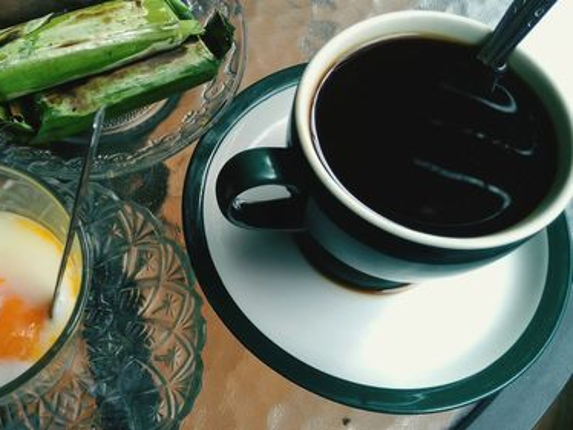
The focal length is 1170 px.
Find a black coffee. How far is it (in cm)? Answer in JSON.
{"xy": [434, 138], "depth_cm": 40.9}
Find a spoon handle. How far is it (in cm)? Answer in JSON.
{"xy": [78, 202], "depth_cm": 40.2}
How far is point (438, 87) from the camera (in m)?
0.417
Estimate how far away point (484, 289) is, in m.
0.436
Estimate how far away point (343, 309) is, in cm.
43.6
